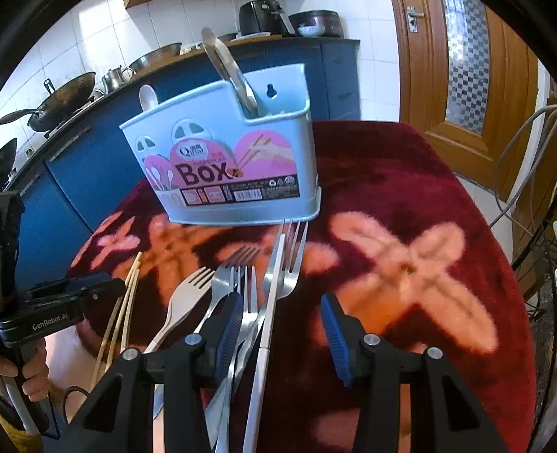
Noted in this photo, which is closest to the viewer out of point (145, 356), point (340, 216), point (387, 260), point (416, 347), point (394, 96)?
point (145, 356)

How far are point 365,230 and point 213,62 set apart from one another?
0.215 meters

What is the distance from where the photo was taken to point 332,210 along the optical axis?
0.723ft

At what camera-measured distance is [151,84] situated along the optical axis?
0.481 metres

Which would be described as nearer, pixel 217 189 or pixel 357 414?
pixel 357 414

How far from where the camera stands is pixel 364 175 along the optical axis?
0.255 meters

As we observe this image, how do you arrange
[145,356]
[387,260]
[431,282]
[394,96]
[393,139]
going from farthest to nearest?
1. [394,96]
2. [393,139]
3. [387,260]
4. [431,282]
5. [145,356]

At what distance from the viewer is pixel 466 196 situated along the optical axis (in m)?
0.199

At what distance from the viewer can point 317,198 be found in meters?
0.224

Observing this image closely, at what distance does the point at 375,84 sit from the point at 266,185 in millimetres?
1458

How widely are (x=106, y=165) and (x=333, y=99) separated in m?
1.153

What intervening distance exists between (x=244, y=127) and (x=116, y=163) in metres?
0.589

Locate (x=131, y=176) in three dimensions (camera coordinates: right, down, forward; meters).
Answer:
(-0.456, -0.162, 0.567)

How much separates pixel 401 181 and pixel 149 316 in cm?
30.3

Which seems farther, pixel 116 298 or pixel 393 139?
pixel 393 139

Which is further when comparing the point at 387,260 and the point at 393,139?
the point at 393,139

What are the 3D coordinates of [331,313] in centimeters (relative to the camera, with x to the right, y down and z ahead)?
(2.5, 4.0, 9.5)

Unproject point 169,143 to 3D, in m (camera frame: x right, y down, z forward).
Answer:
(-0.099, -0.077, 0.175)

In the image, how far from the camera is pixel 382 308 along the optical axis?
0.130 meters

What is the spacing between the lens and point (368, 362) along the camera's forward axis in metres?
0.065

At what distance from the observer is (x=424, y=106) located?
991 millimetres

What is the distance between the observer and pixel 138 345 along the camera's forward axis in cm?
13.8

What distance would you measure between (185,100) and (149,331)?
0.190 metres
